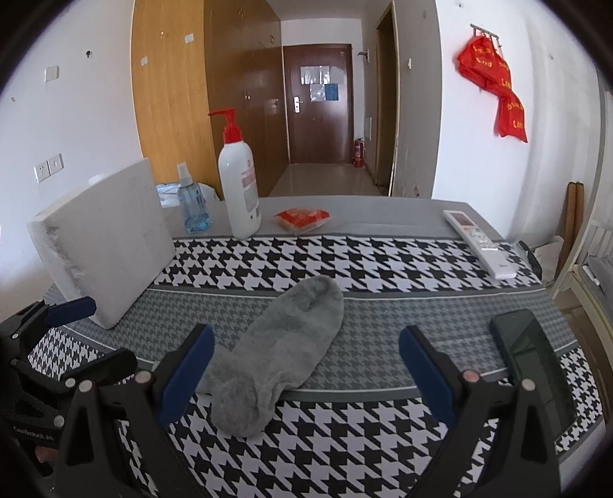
Guess how far the point at [195, 363] is from the lens. Report lengths in cm.
Answer: about 8.3 centimeters
In the actual world, the point at [466, 154] is how far from the point at [334, 152] in cm?
Answer: about 277.4 centimeters
depth check: the point at [346, 359] beyond the point at [364, 428]? Answer yes or no.
Answer: yes
how far away is the point at [296, 322] from the camera in this shot
Report lengths in cm.
Answer: about 21.2 centimeters
In terms of distance to the camera, which is greater: the point at [449, 348] or the point at [466, 154]?
Answer: the point at [466, 154]
How far away from the viewer does the point at [334, 152] sit in cm?
Answer: about 356.0 centimeters
